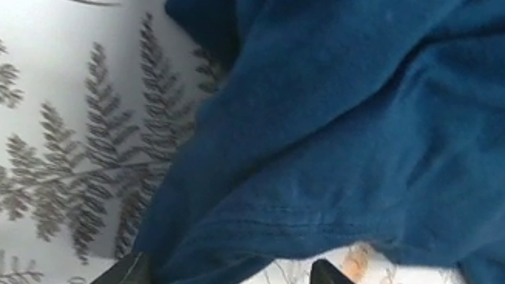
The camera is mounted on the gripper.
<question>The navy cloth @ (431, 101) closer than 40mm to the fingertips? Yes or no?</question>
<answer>no</answer>
